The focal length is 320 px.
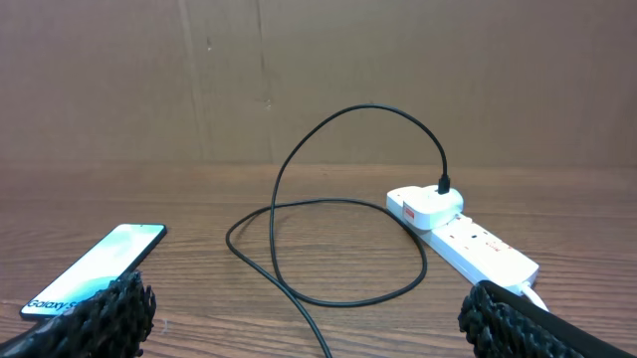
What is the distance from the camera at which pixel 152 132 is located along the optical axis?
661 mm

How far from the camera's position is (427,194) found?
15.53 inches

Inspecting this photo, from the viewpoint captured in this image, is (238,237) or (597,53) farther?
(597,53)

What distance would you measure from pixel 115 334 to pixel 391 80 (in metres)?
0.557

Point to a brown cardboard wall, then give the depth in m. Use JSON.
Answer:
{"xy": [399, 69], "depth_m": 0.551}

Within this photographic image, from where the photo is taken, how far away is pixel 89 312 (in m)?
0.070

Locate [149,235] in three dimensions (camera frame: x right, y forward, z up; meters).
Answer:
(-0.220, 0.427, -0.076)

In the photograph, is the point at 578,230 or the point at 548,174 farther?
the point at 548,174

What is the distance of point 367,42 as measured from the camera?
0.541 meters

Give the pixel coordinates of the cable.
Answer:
(333, 302)

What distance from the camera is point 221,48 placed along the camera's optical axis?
1.887 feet

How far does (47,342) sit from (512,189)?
1.901 feet

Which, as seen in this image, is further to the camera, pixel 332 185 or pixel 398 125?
pixel 398 125

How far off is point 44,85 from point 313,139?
0.558 meters

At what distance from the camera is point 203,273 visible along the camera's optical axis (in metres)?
0.370

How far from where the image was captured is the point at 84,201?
1.782 ft

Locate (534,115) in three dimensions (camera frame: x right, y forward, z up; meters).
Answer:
(0.380, 0.554, 0.107)

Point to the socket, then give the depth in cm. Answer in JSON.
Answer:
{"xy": [468, 244], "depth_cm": 35.6}

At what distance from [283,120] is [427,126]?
26.7 cm

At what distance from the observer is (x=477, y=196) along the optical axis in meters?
0.497
